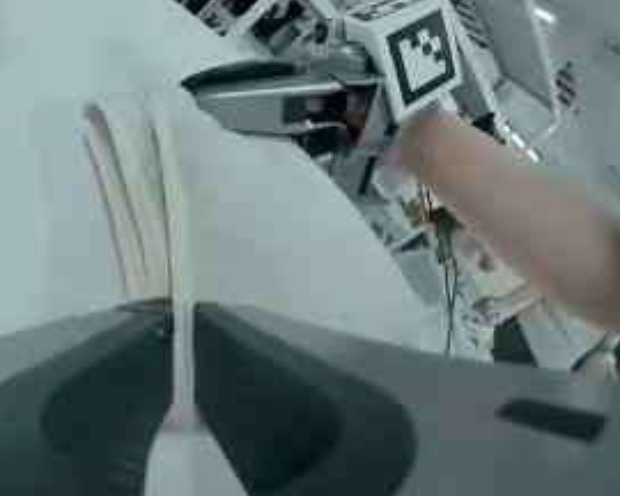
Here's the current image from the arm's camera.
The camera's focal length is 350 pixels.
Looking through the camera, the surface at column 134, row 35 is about 25 cm away.
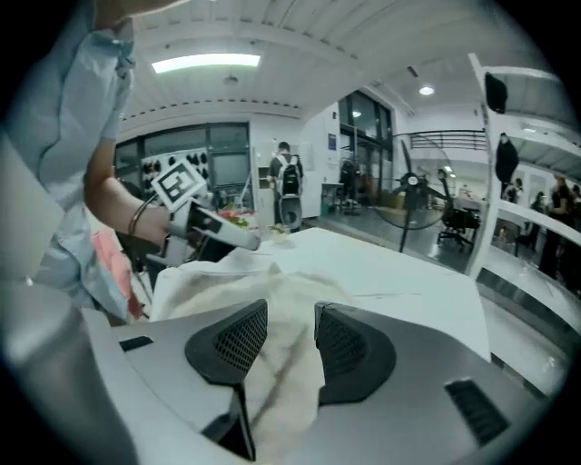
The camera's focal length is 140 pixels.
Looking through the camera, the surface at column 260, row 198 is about 261 cm away.
